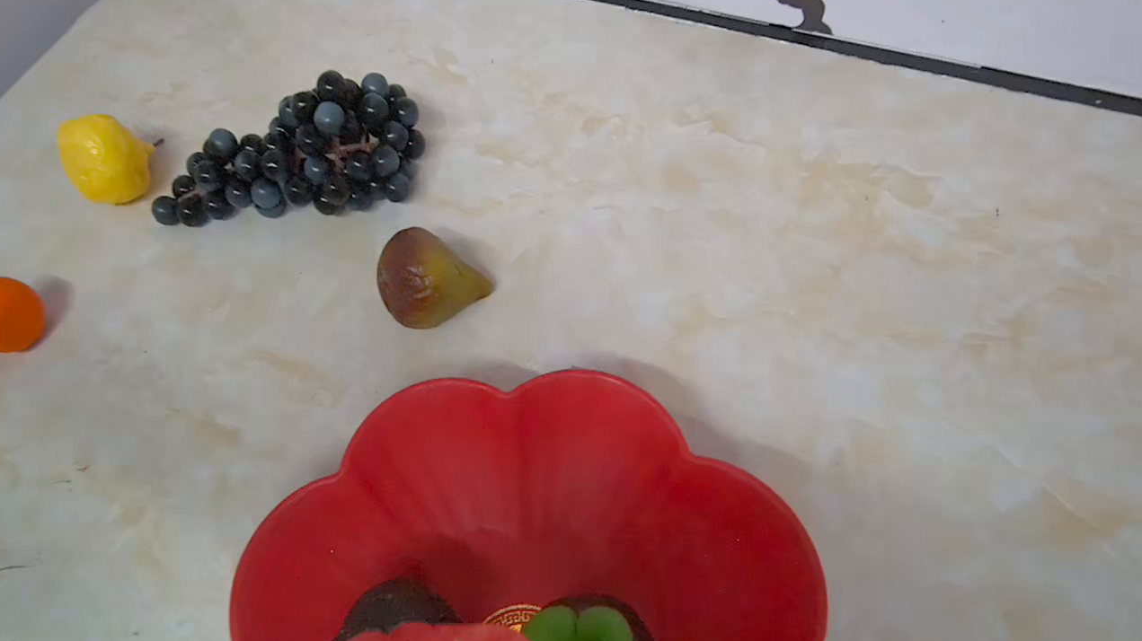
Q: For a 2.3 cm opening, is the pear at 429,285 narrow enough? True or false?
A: false
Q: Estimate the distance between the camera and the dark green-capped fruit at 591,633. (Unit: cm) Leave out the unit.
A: 23.2
